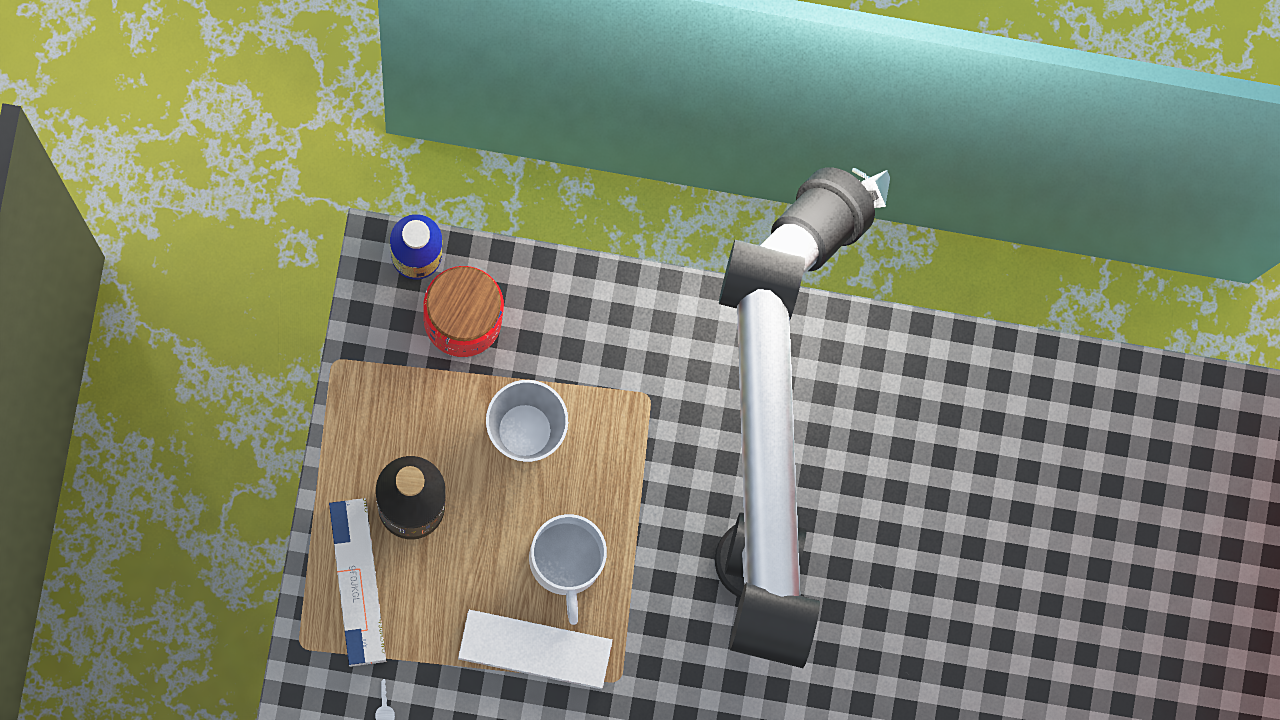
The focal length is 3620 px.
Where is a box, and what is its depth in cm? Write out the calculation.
Position in the image: (357, 582)
Edge pixels: (347, 500), (367, 663)
Span in pixels = √((367 − 347)² + (663 − 500)²) = 164 px
True span ≈ 18.4 cm
Depth = focal length × true span / span in pixels = 3620 × 18.4 / 164 = 406.1 cm
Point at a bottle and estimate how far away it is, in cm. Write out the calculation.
Position in the image: (411, 497)
Edge pixels: (376, 498), (444, 498)
Span in pixels = 444 − 376 = 68 px
True span ≈ 7.3 cm
Depth = focal length × true span / span in pixels = 3620 × 7.3 / 68 = 388.6 cm
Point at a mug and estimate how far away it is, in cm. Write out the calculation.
Position in the image: (568, 557)
Edge pixels: (530, 548), (595, 579)
Span in pixels = √((595 − 530)² + (579 − 548)²) = 72 px
True span ≈ 8.2 cm
Depth = focal length × true span / span in pixels = 3620 × 8.2 / 72 = 412.3 cm
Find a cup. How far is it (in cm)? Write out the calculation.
Position in the image: (527, 420)
Edge pixels: (486, 421), (567, 421)
Span in pixels = 567 − 486 = 81 px
True span ≈ 9.2 cm
Depth = focal length × true span / span in pixels = 3620 × 9.2 / 81 = 411.2 cm
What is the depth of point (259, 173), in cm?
497.0
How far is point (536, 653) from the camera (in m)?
4.065
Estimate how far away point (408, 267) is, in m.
4.066
